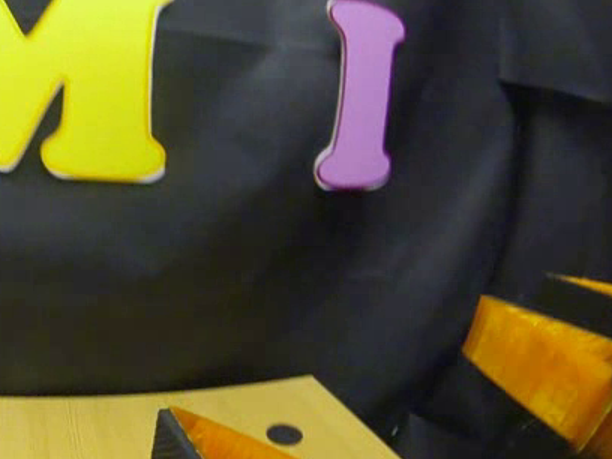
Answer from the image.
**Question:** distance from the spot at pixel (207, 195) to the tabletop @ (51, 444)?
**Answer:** ~39.5 cm

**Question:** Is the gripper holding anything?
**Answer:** No, nothing can be seen between the gripper's fingers.

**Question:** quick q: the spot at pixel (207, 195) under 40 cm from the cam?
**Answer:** no

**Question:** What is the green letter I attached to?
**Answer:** The letter I is purple, not green, and it is on the black backdrop.

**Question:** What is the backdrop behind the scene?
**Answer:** A dark, black fabric-like backdrop

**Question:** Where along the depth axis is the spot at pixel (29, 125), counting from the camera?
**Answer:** ~42.2 cm

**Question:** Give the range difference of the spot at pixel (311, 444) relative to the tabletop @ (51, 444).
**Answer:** ~15.5 cm

